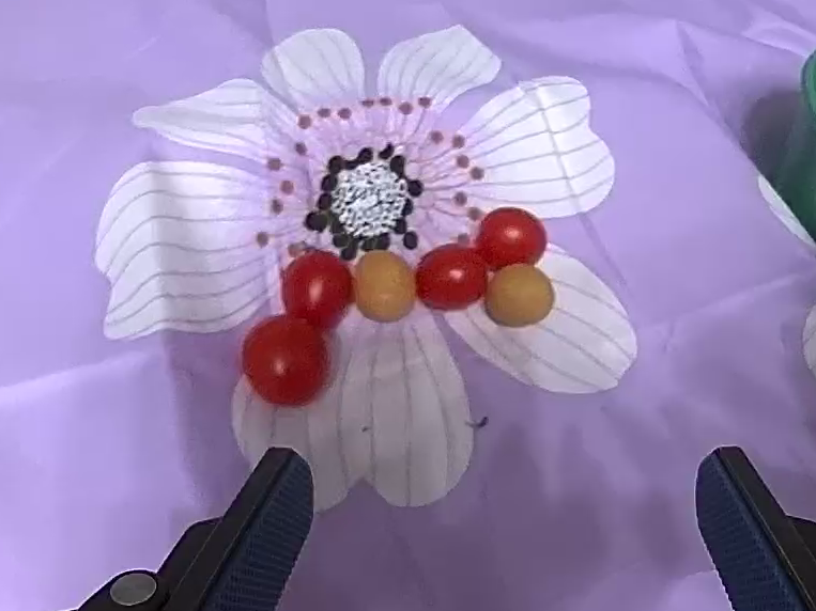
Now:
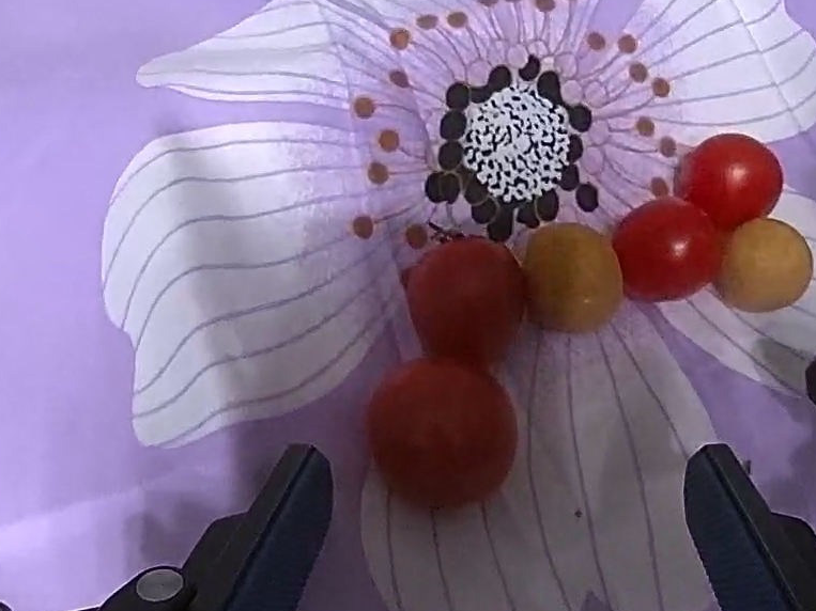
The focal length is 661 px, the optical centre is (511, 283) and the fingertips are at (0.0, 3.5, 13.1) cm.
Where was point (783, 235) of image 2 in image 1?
[534, 277]
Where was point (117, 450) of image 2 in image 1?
[91, 341]
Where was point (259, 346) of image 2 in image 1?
[189, 293]
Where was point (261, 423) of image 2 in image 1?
[183, 333]
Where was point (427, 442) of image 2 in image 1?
[277, 367]
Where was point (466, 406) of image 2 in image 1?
[305, 351]
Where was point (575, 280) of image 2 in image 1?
[383, 288]
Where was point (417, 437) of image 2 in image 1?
[271, 363]
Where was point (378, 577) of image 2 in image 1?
[238, 437]
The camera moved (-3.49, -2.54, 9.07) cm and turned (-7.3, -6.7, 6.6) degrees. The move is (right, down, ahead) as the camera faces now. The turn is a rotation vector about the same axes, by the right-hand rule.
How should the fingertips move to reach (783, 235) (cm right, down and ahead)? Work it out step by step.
In image 1: (534, 277)
Lens distortion: too large to triangulate
Estimated depth ≈ 15.9 cm
Right of the camera ≈ 7.0 cm
Down from the camera ≈ -1.2 cm
Offset = (right, down, depth) - fingertips = (7.0, -1.2, 15.9) - (0.0, 3.5, 13.1) = (7.0, -4.7, 2.8) cm
Between the fingers? no
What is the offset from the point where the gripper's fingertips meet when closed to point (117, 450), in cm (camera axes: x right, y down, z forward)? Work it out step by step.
In image 1: (91, 341)
Lens distortion: large, but it has little effect on this depth
Corrected for the turn = (91, 341) rotated by (7.3, 6.7, -6.6) degrees = (199, 296)
Parallax in y = 296 - 450 = -154 px
Pixels from centre = 296 - 283 = 13 px
Depth = (focal length * move down - pixels from centre * move ahead) / parallax = (661 * (-2.54) - 13 * 9.07) / (-154) = (-1678.94 - 117.91) / (-154) = -1796.85 / (-154) = 11.7 cm
Right of the camera ≈ -8.2 cm
Down from the camera ≈ 3.5 cm
Offset = (right, down, depth) - fingertips = (-8.2, 3.5, 11.7) - (0.0, 3.5, 13.1) = (-8.2, 0.0, -1.4) cm
Between the fingers? no
